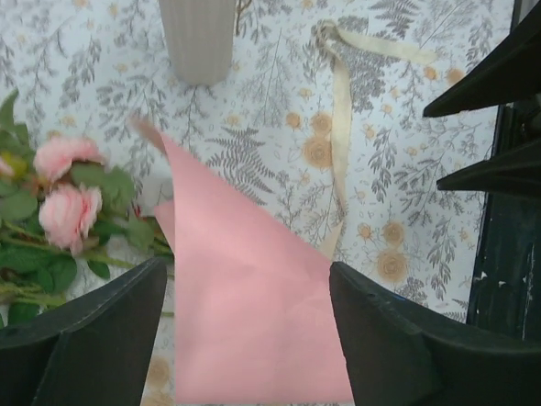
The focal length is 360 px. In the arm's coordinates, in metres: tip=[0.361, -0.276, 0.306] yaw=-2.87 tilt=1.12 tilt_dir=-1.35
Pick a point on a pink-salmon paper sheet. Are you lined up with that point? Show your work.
Pink-salmon paper sheet: pixel (258, 340)
Where the gripper would land if it went straight down: (228, 290)
Error right in the image ≈ 0.030 m
Error up in the image ≈ -0.044 m
Image right, in the arm's axes = (cos(yaw), sin(yaw)) = (cos(-2.87), sin(-2.87)) = (-0.963, -0.268)
Image up, in the arm's axes = (-sin(yaw), cos(yaw)) = (0.268, -0.963)
Move = error right · image right + error up · image up = 0.030 · (-0.963, -0.268) + (-0.044) · (0.268, -0.963) = (-0.041, 0.034) m
New position = tip + move = (0.361, -0.276) + (-0.041, 0.034) = (0.320, -0.242) m
Distance to move = √((-0.041)² + 0.034²) = 0.053 m
Lined up (within 0.02 m)? 0.053 ≥ 0.02, so no
